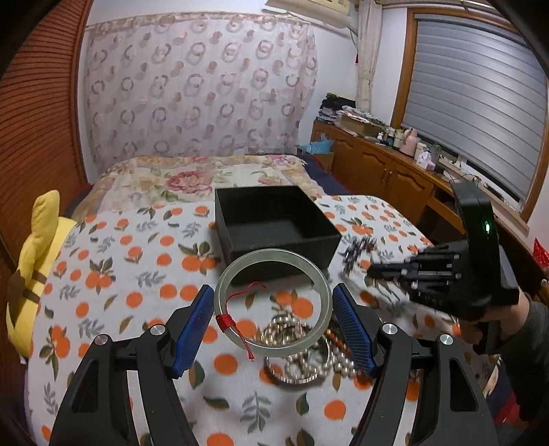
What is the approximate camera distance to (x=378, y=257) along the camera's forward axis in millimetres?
306

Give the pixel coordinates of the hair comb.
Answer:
(358, 252)

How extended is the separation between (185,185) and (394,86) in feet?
6.79

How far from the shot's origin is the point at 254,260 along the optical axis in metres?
0.14

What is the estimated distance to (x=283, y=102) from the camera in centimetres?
185.0

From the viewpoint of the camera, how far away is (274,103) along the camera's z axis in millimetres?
1840

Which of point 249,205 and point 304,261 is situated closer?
point 304,261

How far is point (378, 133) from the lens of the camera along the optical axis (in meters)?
1.60

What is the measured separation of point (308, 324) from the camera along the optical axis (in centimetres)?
20.4

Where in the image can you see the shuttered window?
(477, 137)

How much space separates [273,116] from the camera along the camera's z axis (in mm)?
1927

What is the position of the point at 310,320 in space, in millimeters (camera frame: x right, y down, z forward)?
(38, 92, 207)

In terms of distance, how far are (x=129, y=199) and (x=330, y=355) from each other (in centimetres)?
97.3

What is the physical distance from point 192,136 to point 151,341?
2.11m

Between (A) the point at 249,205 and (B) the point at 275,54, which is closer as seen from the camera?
(A) the point at 249,205

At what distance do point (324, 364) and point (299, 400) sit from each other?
0.04 m

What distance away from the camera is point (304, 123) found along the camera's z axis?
2.11 meters

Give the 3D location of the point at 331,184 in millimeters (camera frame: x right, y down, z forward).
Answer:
(342, -291, 1205)

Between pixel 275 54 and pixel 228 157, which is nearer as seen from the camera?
pixel 228 157
